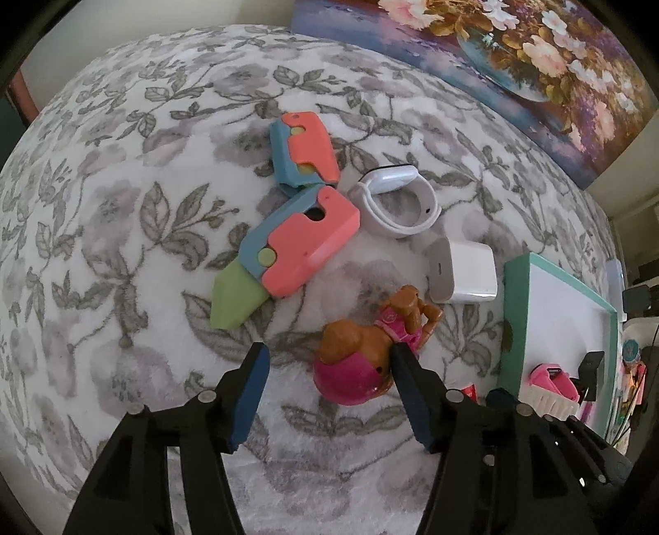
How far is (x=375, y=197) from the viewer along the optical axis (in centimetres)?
17.0

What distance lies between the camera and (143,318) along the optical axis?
0.124 m

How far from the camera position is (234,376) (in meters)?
0.086

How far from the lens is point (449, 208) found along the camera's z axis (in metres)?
0.179

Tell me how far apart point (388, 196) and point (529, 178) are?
0.751 feet

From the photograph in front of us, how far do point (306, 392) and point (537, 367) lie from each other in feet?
0.619

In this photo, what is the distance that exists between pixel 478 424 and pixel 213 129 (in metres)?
0.242

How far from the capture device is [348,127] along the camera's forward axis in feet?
0.602

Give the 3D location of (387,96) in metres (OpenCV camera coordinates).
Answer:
(0.062, -0.195, 0.207)

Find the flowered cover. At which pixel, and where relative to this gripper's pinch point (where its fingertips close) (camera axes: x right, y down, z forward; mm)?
(123, 205), offset (-152, -92, 6)

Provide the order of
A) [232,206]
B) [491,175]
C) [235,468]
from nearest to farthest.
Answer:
1. [235,468]
2. [232,206]
3. [491,175]

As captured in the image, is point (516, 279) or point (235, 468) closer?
point (235, 468)

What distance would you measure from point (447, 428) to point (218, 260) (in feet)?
0.468

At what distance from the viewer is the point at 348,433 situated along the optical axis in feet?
0.428

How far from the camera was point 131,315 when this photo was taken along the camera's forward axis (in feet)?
0.403

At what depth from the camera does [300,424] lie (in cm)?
12.7

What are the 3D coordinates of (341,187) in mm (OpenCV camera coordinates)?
(9, -66, 168)

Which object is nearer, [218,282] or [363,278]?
[218,282]

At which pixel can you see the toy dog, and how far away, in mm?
[366, 354], 110 mm
